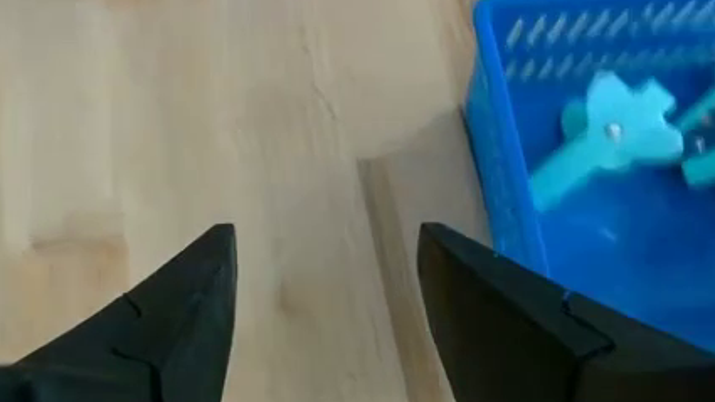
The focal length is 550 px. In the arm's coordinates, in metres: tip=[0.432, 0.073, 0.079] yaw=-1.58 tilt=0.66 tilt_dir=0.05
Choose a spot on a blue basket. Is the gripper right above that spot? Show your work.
Blue basket: at (493, 113)
Where the gripper would land: (330, 288)
Offset right in the image ≈ 0.046 m
Offset up in the image ≈ 0.043 m
Image right, in the arm's axes = (cos(yaw), sin(yaw)) = (cos(-1.58), sin(-1.58)) = (-0.009, -1.000)
Image up, in the arm's axes = (-sin(yaw), cos(yaw)) = (1.000, -0.009)
Move = offset right * image right + offset up * image up = 0.046 * (-0.009, -1.000) + 0.043 * (1.000, -0.009) = (0.043, -0.046) m
Goal = tip + move = (0.432, 0.073) + (0.043, -0.046) = (0.475, 0.027) m
Length of the move = sqrt(0.043^2 + (-0.046)^2) = 0.063 m
Lined up (within 0.02 m)? 0.063 >= 0.02, so no
